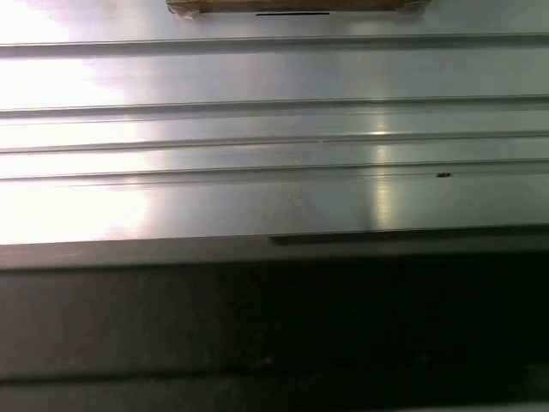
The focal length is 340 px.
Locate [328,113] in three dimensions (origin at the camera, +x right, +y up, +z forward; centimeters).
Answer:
(3.5, 5.9, 20.9)

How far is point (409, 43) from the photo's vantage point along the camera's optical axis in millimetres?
209

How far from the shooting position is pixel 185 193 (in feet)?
0.69

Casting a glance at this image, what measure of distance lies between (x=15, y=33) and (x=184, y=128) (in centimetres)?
11.4

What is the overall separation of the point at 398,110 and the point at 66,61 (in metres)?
0.20

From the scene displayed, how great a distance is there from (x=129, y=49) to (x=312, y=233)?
157 millimetres

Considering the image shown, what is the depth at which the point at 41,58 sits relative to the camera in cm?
20.1

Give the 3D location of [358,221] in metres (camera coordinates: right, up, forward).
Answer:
(0.053, -0.007, 0.212)

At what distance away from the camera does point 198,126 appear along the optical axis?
0.678 ft

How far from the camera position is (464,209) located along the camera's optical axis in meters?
0.21

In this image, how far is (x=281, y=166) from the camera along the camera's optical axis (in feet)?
0.69

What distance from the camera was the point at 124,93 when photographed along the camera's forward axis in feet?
0.67

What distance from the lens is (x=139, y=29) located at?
20.2cm

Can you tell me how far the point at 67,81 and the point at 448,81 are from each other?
232mm
